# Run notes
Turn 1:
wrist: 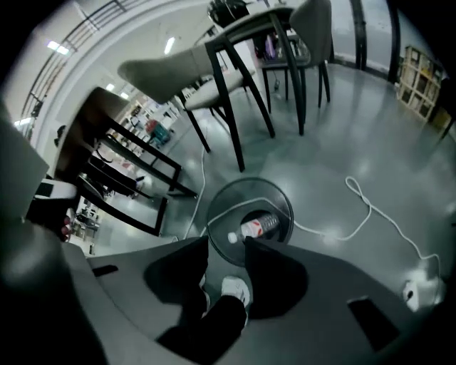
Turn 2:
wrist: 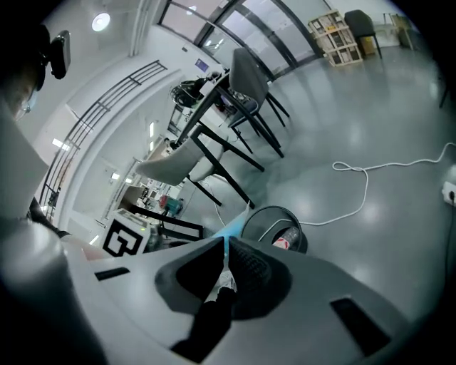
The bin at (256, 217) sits 47 cm from the camera.
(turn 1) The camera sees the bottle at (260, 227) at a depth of 38 cm.
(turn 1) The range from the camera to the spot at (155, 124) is 148 cm.
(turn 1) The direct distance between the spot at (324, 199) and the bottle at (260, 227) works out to 36 cm.
